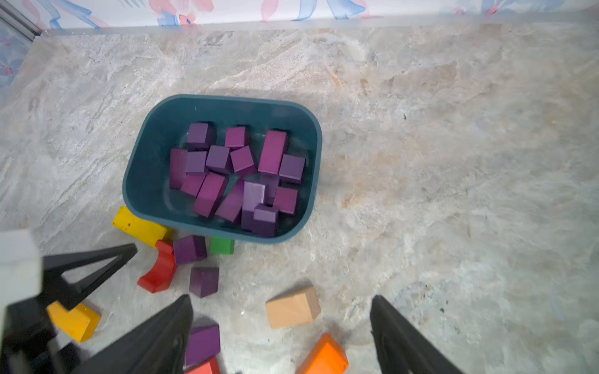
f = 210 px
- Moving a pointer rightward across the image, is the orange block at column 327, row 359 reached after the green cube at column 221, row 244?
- Yes
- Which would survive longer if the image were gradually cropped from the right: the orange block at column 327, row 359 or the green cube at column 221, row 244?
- The green cube
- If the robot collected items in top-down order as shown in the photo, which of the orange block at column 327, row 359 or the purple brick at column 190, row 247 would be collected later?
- The orange block
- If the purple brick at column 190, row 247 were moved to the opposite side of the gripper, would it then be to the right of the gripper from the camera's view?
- Yes
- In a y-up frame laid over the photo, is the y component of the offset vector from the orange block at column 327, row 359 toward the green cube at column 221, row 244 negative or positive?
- Positive
